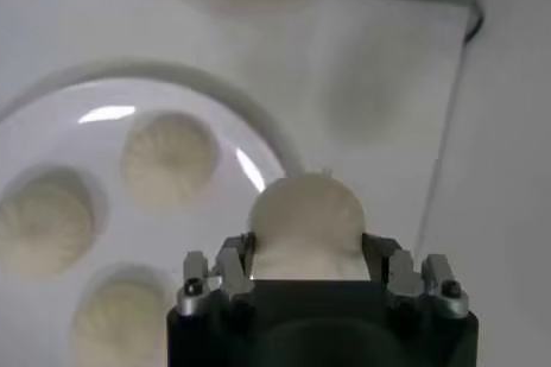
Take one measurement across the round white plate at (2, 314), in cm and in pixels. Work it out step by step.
Physical span ≈ 19.1 cm
Edges: (22, 107), (126, 276)
Apparent span = √((126 - 22)² + (276 - 107)²) = 198 px
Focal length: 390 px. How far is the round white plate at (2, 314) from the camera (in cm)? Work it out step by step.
Distance from the camera = focal length × physical span / apparent span = 390 × 19.1 / 198 = 37.6 cm
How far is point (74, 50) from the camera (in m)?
0.38
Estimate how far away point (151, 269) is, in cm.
39.5
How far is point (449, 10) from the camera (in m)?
0.50
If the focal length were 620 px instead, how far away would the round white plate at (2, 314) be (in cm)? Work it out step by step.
Distance from the camera = focal length × physical span / apparent span = 620 × 19.1 / 198 = 59.8 cm
